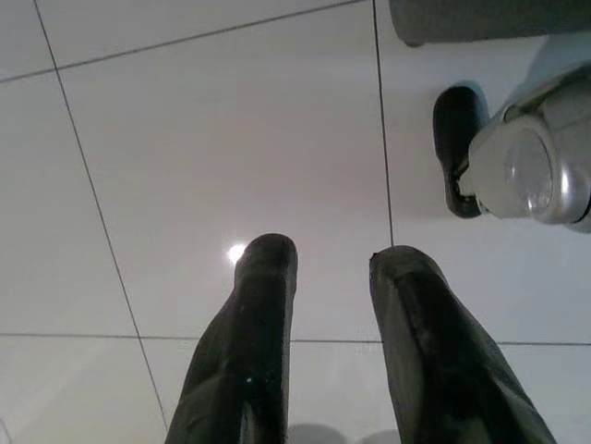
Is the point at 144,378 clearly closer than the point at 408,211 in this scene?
No

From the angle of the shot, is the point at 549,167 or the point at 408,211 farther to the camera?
the point at 408,211

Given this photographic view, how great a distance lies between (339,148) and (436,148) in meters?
0.149

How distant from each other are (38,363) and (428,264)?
1134 millimetres

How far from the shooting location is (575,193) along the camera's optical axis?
21.0 cm

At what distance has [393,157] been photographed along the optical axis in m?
0.591

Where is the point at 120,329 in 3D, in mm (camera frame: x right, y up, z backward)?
(-399, -241, -835)

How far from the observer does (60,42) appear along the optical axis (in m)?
0.640

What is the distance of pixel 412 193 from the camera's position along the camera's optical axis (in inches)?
23.69

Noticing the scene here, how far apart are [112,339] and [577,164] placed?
910mm

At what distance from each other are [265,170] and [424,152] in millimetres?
262

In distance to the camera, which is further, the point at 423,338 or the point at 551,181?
the point at 551,181

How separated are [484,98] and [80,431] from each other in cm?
118.7

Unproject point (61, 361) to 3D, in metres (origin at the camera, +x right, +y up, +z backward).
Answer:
(-0.577, -0.339, -0.903)

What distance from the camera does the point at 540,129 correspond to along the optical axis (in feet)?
0.732

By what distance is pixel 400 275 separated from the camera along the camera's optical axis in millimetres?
78

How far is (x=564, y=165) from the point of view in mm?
210

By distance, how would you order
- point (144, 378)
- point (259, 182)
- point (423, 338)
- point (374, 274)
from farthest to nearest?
point (144, 378) > point (259, 182) > point (374, 274) > point (423, 338)

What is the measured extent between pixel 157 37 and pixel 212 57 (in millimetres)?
99

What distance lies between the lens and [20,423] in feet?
3.321

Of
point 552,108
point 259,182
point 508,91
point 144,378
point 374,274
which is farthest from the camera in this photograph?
point 144,378

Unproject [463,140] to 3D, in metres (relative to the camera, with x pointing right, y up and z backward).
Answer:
(0.243, 0.121, -0.536)

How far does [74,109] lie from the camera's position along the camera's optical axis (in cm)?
67.8
